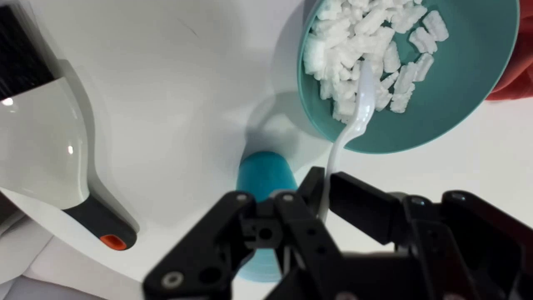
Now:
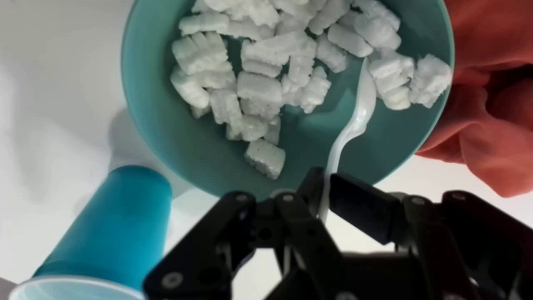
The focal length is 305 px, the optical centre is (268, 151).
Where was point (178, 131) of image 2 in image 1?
[318, 106]
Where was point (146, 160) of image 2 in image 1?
[270, 145]
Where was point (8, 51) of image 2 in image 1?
[183, 74]
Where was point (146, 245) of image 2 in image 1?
hidden
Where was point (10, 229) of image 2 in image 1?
[157, 228]
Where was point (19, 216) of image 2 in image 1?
[166, 215]
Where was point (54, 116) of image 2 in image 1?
[207, 120]
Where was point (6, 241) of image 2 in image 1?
[151, 241]
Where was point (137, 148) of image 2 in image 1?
[265, 136]
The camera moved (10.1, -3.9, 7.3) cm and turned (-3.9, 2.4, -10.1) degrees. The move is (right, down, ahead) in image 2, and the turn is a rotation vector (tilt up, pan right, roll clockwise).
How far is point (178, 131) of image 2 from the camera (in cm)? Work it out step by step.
Match in image 1: (318, 106)
Lens distortion: small
Without the rotation = (318, 106) rotated by (3.9, -2.4, 10.1) degrees = (314, 93)
Shift in x = 314 − 178 = 136 px
Pixels from centre = 314 − 268 = 46 px
Depth = (focal length × move right − pixels from centre × move ahead) ÷ shift = (305 × 10.1 − 46 × 7.3) ÷ 136 = (3080.5 − 335.8) ÷ 136 = 2744.7 ÷ 136 = 20.2 cm
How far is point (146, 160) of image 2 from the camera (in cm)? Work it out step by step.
Match in image 1: (270, 145)
Lens distortion: small
Without the rotation = (270, 145) rotated by (3.9, -2.4, 10.1) degrees = (260, 124)
Shift in x = 260 − 146 = 114 px
Pixels from centre = 260 − 268 = -8 px
Depth = (focal length × move right − pixels from centre × move ahead) ÷ shift = (305 × 10.1 − (-8) × 7.3) ÷ 114 = (3080.5 − (-58.4)) ÷ 114 = 3138.9 ÷ 114 = 27.5 cm
